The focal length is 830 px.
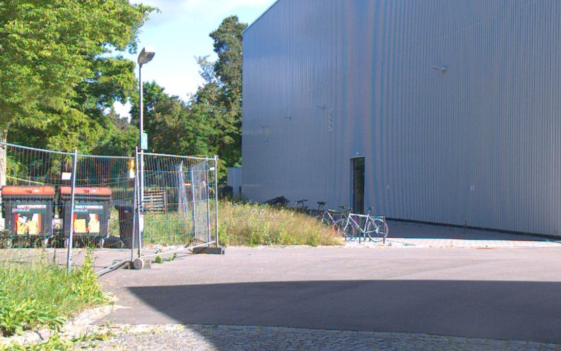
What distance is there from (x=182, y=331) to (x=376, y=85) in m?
33.2

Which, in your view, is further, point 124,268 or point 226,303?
point 124,268

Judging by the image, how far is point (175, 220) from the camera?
24846 mm

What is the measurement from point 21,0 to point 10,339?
13115 millimetres

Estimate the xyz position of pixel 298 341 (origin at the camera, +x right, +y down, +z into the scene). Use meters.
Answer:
(0.18, 1.54, 8.09)

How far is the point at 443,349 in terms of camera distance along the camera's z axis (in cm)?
779

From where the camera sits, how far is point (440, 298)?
37.6 feet

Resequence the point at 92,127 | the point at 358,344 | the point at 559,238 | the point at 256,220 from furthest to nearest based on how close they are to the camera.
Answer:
the point at 92,127 > the point at 559,238 > the point at 256,220 > the point at 358,344

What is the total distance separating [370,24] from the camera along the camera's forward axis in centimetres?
4173

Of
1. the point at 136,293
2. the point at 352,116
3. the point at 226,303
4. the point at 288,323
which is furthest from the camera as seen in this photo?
the point at 352,116

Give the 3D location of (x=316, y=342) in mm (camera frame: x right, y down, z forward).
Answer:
(351, 1541, 8057)

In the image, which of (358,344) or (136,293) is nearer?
(358,344)

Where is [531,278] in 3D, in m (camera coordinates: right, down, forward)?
(4.34, 1.69, 14.45)

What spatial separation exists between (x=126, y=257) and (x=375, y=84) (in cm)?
2616

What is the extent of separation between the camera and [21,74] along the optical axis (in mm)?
23757

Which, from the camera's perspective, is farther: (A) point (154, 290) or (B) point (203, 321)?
(A) point (154, 290)

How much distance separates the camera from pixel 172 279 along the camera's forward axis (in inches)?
531

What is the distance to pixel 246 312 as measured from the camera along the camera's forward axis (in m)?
9.79

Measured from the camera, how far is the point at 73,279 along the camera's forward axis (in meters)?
10.6

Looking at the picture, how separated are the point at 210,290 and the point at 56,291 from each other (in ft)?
9.19

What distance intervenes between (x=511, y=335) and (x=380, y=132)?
104 feet

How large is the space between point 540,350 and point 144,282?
702cm

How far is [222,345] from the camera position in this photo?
7.84 metres
